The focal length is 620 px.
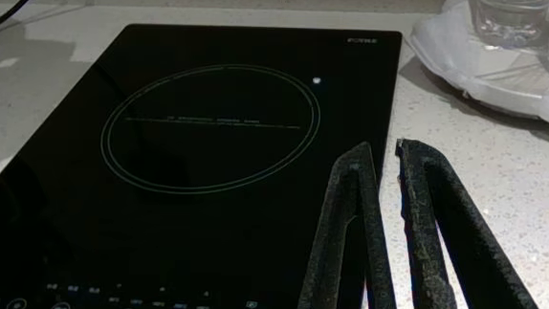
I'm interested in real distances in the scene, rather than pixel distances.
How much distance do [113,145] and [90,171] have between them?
0.033 meters

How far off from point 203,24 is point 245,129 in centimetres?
20.3

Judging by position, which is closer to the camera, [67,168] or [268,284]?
[268,284]

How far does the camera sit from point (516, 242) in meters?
0.396

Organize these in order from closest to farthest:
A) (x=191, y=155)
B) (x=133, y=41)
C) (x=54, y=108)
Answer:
(x=191, y=155) < (x=54, y=108) < (x=133, y=41)

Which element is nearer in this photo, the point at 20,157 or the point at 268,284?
the point at 268,284

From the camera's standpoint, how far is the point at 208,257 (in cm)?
41.2

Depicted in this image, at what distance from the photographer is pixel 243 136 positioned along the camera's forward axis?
51.4 cm

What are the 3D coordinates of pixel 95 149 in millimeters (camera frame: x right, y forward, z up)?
(-146, 523, 3)

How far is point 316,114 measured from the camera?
1.731 feet

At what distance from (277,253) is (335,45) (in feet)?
0.909

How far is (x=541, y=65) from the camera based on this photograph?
0.503 metres

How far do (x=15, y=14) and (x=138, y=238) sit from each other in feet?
1.425

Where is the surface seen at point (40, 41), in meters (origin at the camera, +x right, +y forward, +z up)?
(-0.248, 0.693, 0.120)

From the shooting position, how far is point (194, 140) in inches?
20.34

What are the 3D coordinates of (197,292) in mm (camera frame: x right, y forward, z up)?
(-48, 390, -87)

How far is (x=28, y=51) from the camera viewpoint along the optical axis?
0.676 meters

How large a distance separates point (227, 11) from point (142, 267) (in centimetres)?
36.9

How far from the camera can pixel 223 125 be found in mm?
529

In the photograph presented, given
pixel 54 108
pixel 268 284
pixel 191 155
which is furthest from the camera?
pixel 54 108

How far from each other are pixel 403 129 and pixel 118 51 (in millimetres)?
316

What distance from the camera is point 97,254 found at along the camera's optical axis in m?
0.427

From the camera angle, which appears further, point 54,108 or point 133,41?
point 133,41
